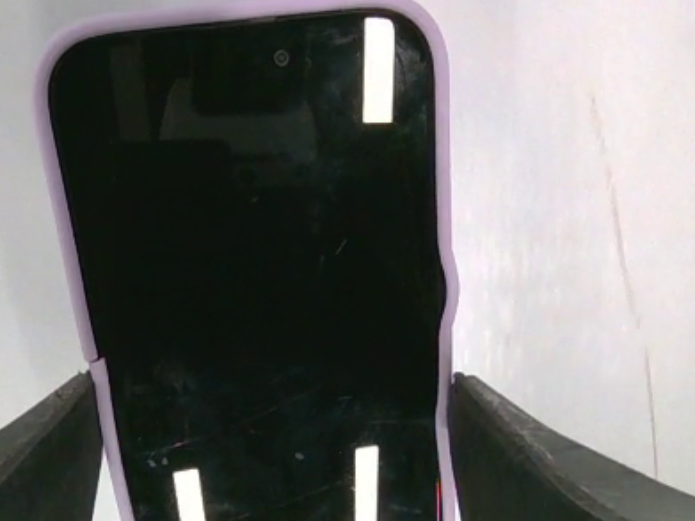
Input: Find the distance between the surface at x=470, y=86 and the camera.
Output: Maybe 0.186 m.
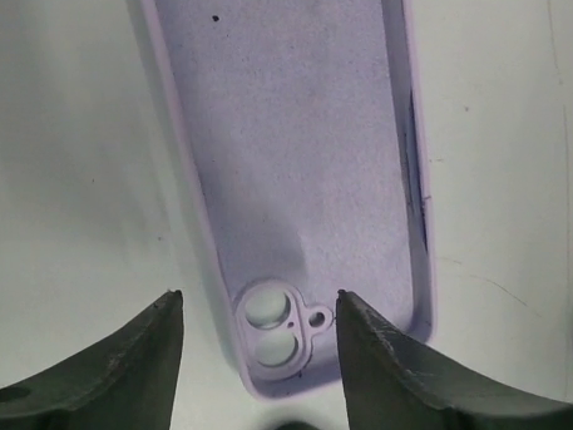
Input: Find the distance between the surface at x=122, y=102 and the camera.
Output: Maybe 0.142 m.
